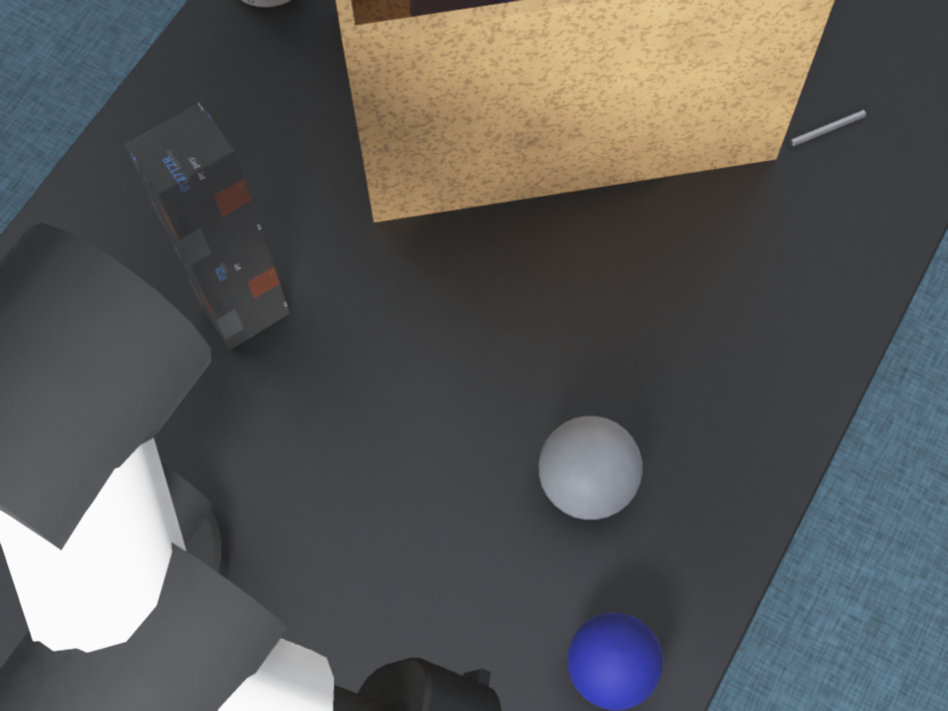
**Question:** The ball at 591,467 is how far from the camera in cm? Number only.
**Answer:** 84.0

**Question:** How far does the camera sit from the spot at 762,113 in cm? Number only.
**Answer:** 93.4

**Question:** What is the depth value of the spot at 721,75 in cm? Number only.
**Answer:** 88.2

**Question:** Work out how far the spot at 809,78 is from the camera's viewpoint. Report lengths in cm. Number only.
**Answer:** 102.5

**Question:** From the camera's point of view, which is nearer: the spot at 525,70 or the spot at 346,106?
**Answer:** spot at 525,70

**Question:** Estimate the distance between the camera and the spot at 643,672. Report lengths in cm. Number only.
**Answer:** 80.4

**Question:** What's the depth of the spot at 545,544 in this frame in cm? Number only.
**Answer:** 88.8

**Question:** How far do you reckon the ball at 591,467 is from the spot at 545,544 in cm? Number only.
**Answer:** 7.7

